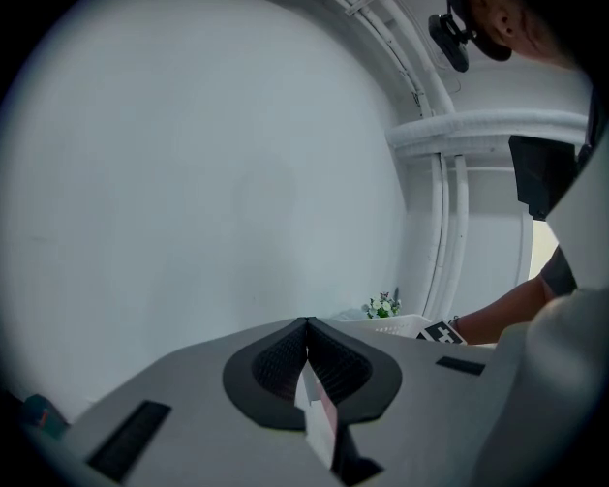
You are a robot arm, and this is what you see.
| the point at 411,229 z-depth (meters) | 1.205 |
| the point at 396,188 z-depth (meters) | 1.055 |
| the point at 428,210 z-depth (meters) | 1.093 |
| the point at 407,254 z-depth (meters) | 1.231 |
